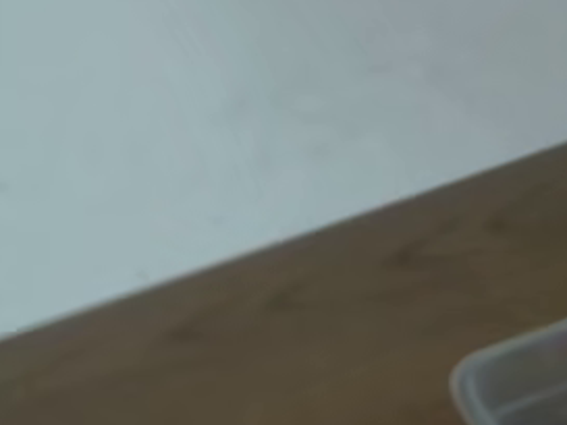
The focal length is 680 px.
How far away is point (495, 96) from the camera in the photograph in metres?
0.647

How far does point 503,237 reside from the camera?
1.872 ft

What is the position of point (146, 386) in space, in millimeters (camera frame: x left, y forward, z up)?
(104, 519, -132)

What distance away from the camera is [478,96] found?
0.643m

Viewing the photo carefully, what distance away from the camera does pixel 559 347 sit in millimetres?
321

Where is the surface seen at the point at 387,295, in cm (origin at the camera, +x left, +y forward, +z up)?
(-8.3, 54.2, -6.6)

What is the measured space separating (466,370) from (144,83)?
38.0 centimetres

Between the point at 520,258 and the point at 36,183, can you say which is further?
the point at 36,183

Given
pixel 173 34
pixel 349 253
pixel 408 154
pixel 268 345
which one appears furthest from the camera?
pixel 408 154

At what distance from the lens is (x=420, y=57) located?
61.4 centimetres

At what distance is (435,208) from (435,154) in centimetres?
5.6

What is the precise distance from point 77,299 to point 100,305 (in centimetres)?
2.2

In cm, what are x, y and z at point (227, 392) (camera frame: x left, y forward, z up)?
(4.0, 49.0, -12.9)

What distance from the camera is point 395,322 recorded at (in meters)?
0.509

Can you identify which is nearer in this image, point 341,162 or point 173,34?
point 173,34

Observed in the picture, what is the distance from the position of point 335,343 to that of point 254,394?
0.236 feet

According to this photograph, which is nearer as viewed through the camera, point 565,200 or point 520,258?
point 520,258

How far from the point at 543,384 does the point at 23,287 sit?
1.549 feet

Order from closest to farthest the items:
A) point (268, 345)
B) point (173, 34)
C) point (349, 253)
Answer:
point (268, 345), point (173, 34), point (349, 253)

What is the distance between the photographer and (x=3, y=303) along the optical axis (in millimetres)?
630

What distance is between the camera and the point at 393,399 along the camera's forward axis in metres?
0.442

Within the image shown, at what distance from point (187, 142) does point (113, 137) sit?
0.213 ft

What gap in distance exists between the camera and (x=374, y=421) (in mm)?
430
